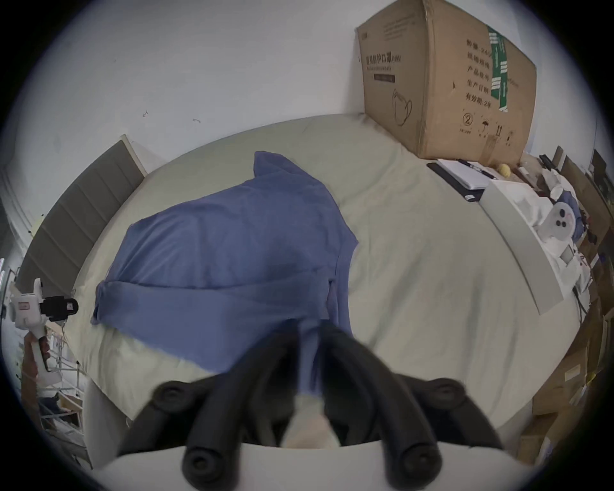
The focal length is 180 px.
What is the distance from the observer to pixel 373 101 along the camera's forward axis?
24.11 inches

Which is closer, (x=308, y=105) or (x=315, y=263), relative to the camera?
(x=315, y=263)

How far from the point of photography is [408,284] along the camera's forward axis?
20.9 centimetres

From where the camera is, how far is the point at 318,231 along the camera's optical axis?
10.91 inches

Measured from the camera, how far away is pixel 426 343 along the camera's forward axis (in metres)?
0.16

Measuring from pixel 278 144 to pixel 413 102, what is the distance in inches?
17.70

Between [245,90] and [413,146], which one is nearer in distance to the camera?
[413,146]

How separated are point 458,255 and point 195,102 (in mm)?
1239

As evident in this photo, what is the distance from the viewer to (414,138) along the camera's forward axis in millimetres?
400

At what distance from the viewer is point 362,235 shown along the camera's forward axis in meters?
0.27

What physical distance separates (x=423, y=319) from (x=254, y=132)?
3.085 ft

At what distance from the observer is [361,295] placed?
8.34 inches

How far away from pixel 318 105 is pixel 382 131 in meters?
0.42

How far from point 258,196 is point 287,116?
0.75 m

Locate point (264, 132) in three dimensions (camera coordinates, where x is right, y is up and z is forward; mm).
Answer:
(-187, 507, 702)

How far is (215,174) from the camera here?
504 mm

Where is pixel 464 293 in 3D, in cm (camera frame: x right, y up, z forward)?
(21.4, -6.4, 18.1)

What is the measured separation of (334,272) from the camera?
23.4 centimetres

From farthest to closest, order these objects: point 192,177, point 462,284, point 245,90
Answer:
point 245,90
point 192,177
point 462,284

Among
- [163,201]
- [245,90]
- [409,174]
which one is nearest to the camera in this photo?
[409,174]

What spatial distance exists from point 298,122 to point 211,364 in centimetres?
92.8

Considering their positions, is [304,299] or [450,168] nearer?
[304,299]

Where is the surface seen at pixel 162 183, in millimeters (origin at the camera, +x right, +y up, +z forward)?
(-642, 278, 616)
